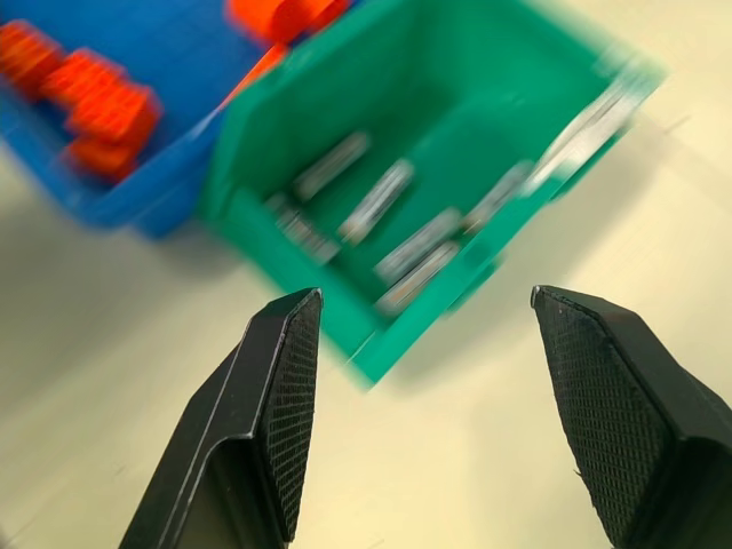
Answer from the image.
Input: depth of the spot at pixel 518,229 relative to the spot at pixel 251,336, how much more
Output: Approximately 11.3 cm
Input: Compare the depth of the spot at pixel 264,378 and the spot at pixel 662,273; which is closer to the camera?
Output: The spot at pixel 264,378
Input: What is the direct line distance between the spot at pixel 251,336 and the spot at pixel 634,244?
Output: Approximately 26.4 cm
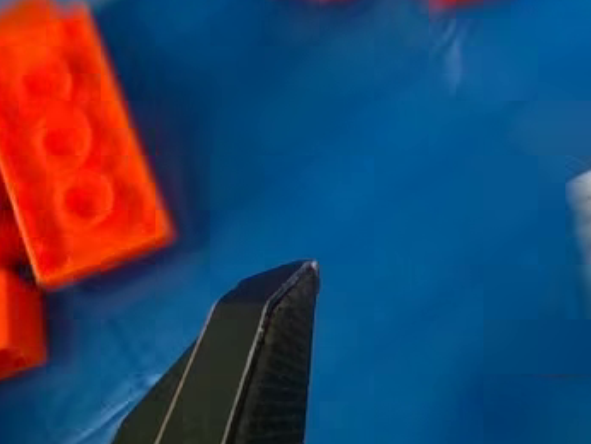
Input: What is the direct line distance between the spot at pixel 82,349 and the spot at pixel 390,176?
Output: Approximately 8.3 cm
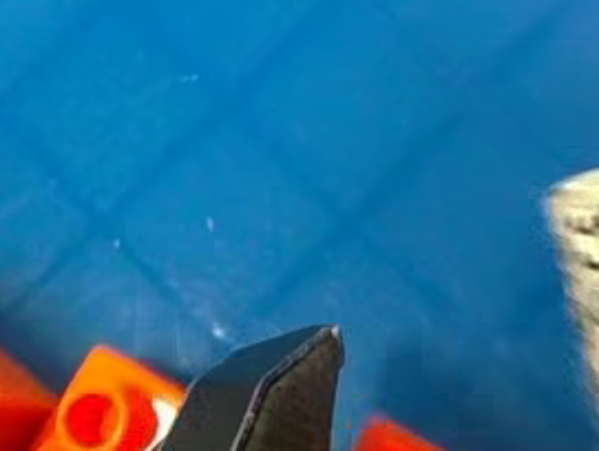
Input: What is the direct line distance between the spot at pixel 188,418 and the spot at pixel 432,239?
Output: Approximately 5.6 cm
